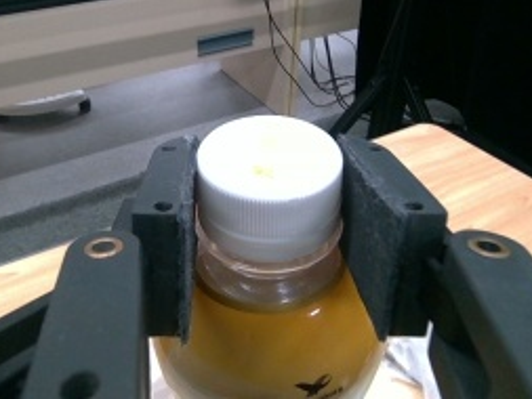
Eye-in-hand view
required jaw opening for the white cap (centimeters): 2.7
range to the bottle (centimeters): 8.4
the white cap distance from lens (centimeters): 9.2
